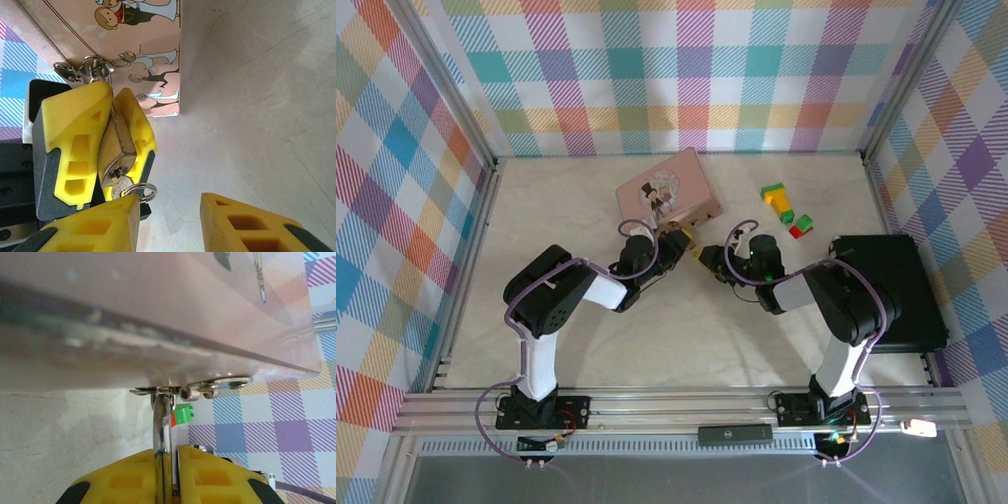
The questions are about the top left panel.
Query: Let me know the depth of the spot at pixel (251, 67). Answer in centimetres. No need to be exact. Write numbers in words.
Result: fifteen centimetres
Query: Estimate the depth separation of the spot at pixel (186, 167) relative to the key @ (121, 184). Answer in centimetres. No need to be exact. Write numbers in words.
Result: eleven centimetres
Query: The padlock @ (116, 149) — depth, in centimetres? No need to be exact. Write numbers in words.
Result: nine centimetres
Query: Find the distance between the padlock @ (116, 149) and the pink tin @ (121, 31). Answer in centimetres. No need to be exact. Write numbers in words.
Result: six centimetres
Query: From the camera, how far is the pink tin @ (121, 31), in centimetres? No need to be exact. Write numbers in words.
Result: eleven centimetres
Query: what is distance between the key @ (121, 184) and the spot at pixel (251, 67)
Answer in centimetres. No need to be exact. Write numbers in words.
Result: twelve centimetres
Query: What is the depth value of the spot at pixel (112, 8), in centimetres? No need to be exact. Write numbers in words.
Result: ten centimetres
